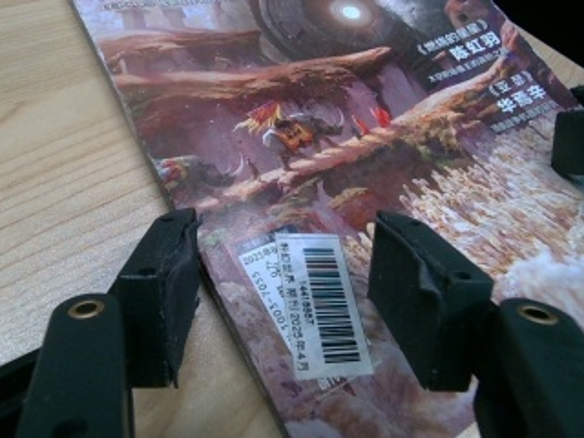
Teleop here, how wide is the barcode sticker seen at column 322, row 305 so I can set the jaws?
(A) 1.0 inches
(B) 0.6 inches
(B)
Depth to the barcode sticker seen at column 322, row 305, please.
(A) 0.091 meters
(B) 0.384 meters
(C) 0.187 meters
(A)
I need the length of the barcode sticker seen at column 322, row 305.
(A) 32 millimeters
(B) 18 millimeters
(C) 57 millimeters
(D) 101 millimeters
(A)
